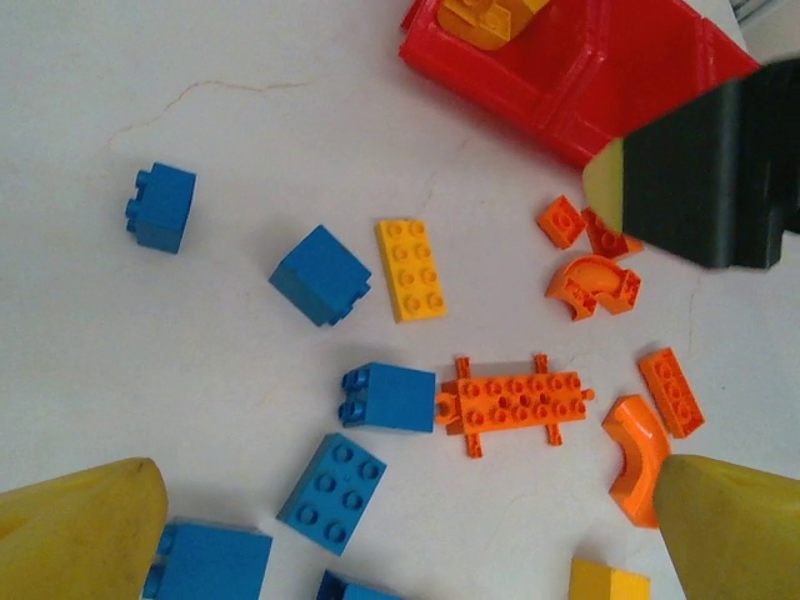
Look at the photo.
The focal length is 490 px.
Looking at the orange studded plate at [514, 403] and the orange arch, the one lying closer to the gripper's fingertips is the orange studded plate.
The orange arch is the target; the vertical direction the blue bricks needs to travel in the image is down.
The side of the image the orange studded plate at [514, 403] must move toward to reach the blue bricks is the left.
